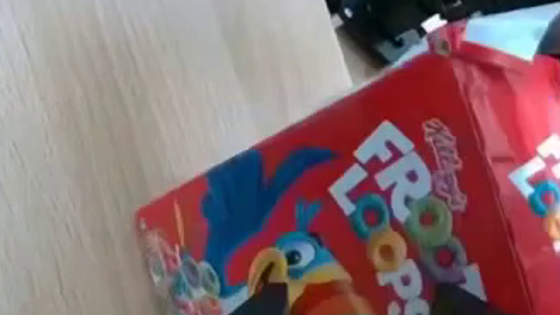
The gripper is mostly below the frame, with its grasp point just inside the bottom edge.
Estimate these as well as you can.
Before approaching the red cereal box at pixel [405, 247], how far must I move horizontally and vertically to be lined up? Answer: Right by 0.8 centimeters; up by 1.2 centimeters
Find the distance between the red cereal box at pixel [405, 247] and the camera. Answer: 10.8 centimeters
